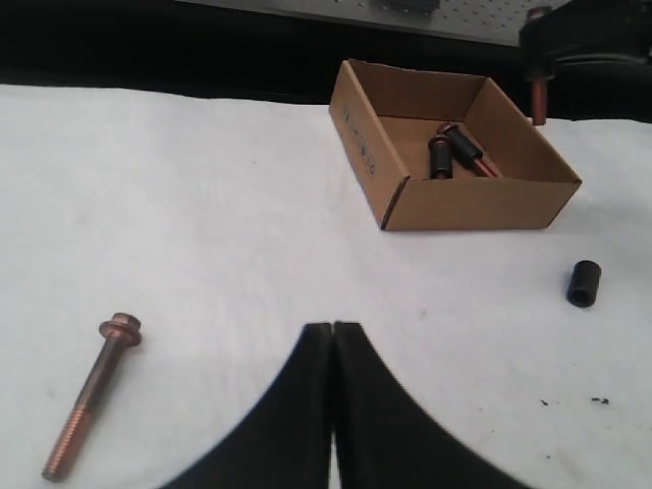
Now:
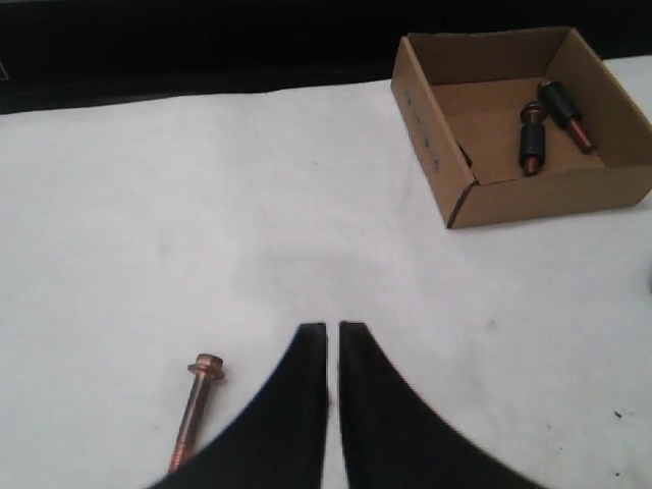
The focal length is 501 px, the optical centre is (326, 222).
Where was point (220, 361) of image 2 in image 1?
[138, 323]
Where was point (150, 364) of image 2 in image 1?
[52, 327]
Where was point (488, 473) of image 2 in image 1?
on the gripper
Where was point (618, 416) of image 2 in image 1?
[545, 404]
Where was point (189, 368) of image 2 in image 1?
[102, 327]
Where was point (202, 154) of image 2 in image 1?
[135, 139]
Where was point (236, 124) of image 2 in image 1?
[175, 119]
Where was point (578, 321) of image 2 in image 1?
[502, 318]
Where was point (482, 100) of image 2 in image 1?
[411, 132]
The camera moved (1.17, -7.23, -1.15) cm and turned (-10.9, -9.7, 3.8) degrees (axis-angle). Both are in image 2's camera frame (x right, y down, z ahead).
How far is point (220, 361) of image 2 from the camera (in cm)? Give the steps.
Match in image 1: (138, 323)
Lens distortion: small
With the camera's turn undone = (138, 323) rotated by (10.9, 9.7, -3.8) degrees = (236, 233)
Shift in y = 233 - 361 = -128 px
Pixels from centre = 233 - 222 = 11 px
Depth = (focal length · move down - pixels from centre · move ahead) / shift = (501 · (-7.23) - 11 · (-1.15)) / (-128) = (-3622.23 - (-12.65)) / (-128) = -3609.58 / (-128) = 28.2 cm
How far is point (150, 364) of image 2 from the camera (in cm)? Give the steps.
Match in image 1: (52, 327)
Lens distortion: small
With the camera's turn undone = (52, 327) rotated by (10.9, 9.7, -3.8) degrees = (162, 240)
Shift in y = 240 - 364 = -124 px
Pixels from centre = 240 - 222 = 18 px
Depth = (focal length · move down - pixels from centre · move ahead) / shift = (501 · (-7.23) - 18 · (-1.15)) / (-124) = (-3622.23 - (-20.7)) / (-124) = -3601.53 / (-124) = 29.0 cm
